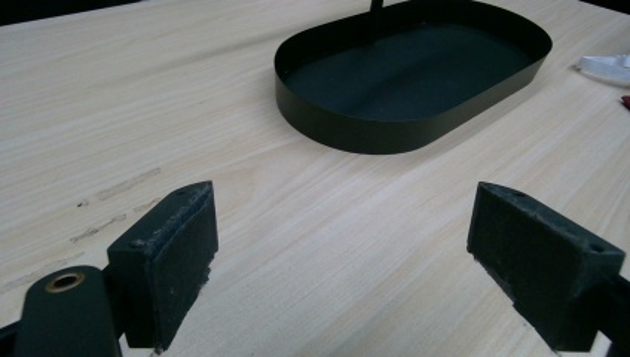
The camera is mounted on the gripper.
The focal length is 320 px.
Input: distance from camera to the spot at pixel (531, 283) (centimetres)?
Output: roughly 7.4cm
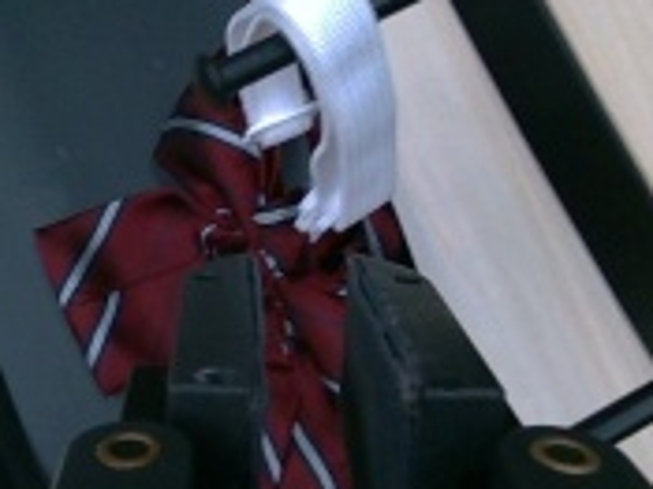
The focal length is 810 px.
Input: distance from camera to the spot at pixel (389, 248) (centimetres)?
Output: roughly 28.4cm
